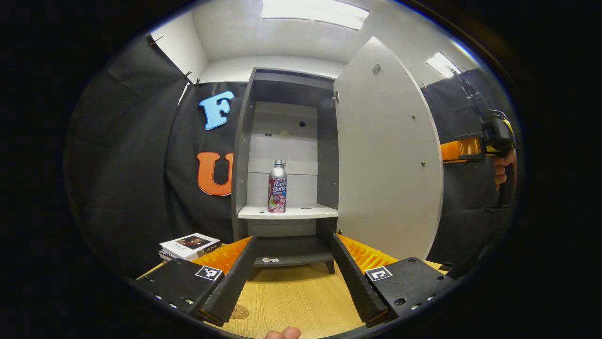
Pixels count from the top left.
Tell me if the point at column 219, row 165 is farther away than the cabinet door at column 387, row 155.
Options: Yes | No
Yes
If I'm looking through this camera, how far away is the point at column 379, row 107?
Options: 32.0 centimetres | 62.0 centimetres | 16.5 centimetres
32.0 centimetres
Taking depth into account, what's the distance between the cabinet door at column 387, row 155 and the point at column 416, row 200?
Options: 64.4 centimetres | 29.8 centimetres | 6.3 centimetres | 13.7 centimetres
13.7 centimetres
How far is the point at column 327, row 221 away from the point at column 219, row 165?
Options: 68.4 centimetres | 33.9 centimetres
68.4 centimetres
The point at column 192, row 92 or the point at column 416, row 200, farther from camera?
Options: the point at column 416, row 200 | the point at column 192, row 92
the point at column 192, row 92
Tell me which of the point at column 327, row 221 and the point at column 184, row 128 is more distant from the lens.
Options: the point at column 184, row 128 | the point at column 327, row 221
the point at column 184, row 128
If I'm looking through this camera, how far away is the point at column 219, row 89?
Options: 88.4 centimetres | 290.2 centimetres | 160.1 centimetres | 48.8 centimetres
88.4 centimetres
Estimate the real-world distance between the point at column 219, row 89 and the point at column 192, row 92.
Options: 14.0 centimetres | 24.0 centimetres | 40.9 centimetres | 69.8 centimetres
24.0 centimetres
